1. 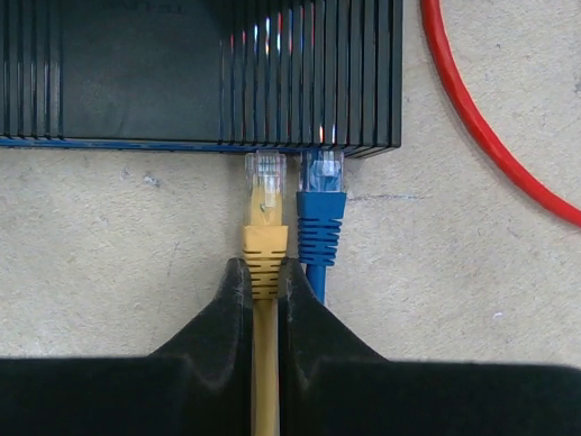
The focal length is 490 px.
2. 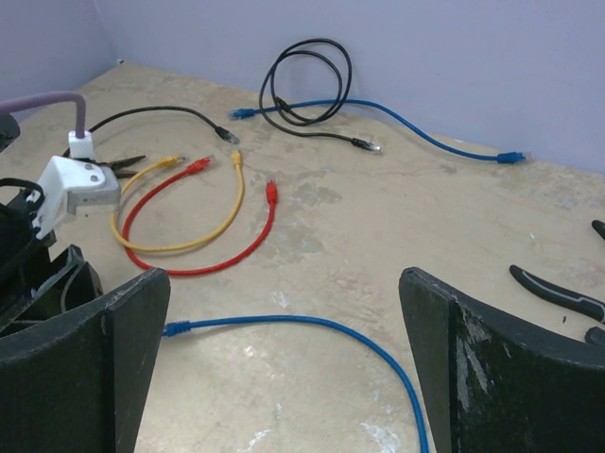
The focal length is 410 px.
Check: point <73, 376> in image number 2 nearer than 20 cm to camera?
Yes
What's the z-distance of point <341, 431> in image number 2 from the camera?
33.0 cm or so.
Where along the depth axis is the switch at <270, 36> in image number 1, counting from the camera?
It's 12.7 cm away.
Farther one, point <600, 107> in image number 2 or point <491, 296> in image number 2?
It would be point <600, 107> in image number 2.
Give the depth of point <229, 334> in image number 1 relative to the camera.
Roughly 8.8 cm from the viewpoint.
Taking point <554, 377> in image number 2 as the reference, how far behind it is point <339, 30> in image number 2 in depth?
About 51.6 cm.
